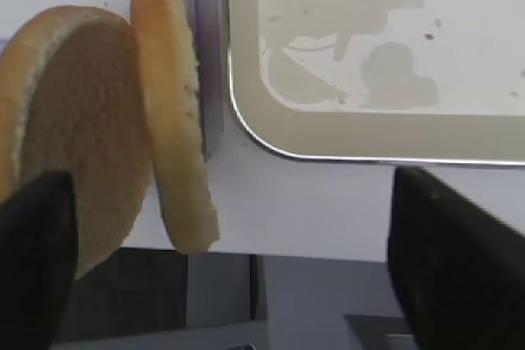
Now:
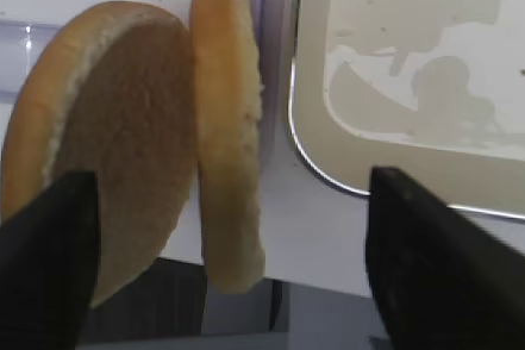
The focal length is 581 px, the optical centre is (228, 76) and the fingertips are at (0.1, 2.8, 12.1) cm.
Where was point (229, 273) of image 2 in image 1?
[184, 232]
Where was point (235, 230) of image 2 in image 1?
[185, 190]
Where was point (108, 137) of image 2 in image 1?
[69, 126]
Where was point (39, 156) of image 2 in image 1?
[8, 143]
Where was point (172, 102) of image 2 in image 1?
[125, 95]
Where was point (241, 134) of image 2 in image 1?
[182, 103]
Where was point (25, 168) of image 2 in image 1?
out of view
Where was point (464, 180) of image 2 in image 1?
[403, 137]
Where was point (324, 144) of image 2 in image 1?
[266, 118]
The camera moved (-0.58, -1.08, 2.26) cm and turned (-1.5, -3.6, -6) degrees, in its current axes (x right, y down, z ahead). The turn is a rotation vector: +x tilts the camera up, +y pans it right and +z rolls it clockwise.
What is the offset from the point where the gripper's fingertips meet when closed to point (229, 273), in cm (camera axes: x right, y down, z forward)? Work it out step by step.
In image 1: (184, 232)
Lens distortion: small
Without the rotation = (184, 232) rotated by (1.5, 3.6, 6) degrees = (206, 212)
Parallax in y = 212 - 273 = -61 px
Pixels from centre = 212 - 76 = 136 px
Depth = (focal length × move down - pixels from centre × move ahead) / parallax = (581 × (-1.08) - 136 × 2.26) / (-61) = (-627.48 - 307.36) / (-61) = -934.84 / (-61) = 15.3 cm
Right of the camera = (x - centre x) × depth / focal length = (229 - 228) × 15.3 / 581 = 0.0 cm
Down from the camera = (y - centre y) × depth / focal length = (273 - 76) × 15.3 / 581 = 5.2 cm
Offset = (right, down, depth) - fingertips = (0.0, 5.2, 15.3) - (0.1, 2.8, 12.1) = (-0.1, 2.4, 3.2) cm
Between the fingers? no
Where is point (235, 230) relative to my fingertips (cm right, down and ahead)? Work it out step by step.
In image 1: (185, 190)
Lens distortion: small
Without the rotation = (185, 190) rotated by (1.5, 3.6, 6) degrees = (211, 171)
Parallax in y = 171 - 230 = -59 px
Pixels from centre = 171 - 76 = 95 px
Depth = (focal length × move down - pixels from centre × move ahead) / parallax = (581 × (-1.08) - 95 × 2.26) / (-59) = (-627.48 - 214.7) / (-59) = -842.18 / (-59) = 14.3 cm
Right of the camera = (x - centre x) × depth / focal length = (235 - 228) × 14.3 / 581 = 0.2 cm
Down from the camera = (y - centre y) × depth / focal length = (230 - 76) × 14.3 / 581 = 3.8 cm
Offset = (right, down, depth) - fingertips = (0.2, 3.8, 14.3) - (0.1, 2.8, 12.1) = (0.1, 1.0, 2.2) cm
Between the fingers? no
